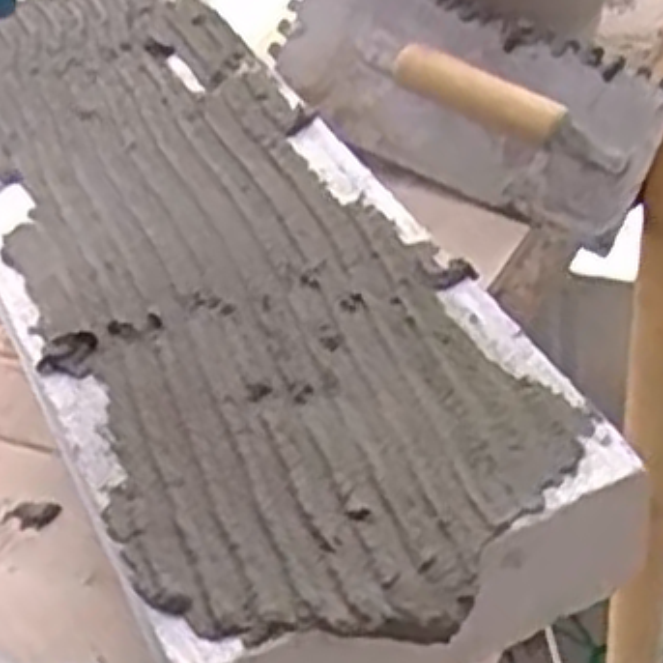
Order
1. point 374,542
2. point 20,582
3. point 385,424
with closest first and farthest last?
point 374,542
point 385,424
point 20,582

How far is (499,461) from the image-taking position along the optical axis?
0.511 metres

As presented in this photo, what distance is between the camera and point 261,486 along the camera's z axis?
51.6 centimetres

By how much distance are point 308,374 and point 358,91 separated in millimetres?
300

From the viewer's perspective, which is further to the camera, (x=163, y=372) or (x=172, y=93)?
(x=172, y=93)

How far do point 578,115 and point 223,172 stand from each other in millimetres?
212

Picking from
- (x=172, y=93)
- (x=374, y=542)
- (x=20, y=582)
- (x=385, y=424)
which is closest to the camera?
(x=374, y=542)

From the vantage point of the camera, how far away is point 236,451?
53.2 cm

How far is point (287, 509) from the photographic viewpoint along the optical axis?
50.4 centimetres

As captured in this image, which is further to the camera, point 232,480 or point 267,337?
point 267,337

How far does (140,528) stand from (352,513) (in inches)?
3.24

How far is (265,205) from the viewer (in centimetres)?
66.5

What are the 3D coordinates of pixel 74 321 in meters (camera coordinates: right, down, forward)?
(-0.119, -0.004, 0.613)

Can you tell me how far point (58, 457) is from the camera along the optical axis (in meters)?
0.656

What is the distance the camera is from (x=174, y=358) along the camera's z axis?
58.7 centimetres

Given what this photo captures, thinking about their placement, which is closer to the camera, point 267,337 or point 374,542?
point 374,542

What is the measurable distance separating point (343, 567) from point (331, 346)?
12.4 cm

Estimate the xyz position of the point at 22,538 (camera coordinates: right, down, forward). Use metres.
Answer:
(-0.146, 0.098, 0.626)

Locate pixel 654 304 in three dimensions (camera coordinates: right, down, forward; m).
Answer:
(0.429, -0.036, 1.705)

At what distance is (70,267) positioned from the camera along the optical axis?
2.112 feet

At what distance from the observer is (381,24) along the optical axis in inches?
31.29

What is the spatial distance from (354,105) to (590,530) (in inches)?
15.16

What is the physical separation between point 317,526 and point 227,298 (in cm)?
14.9
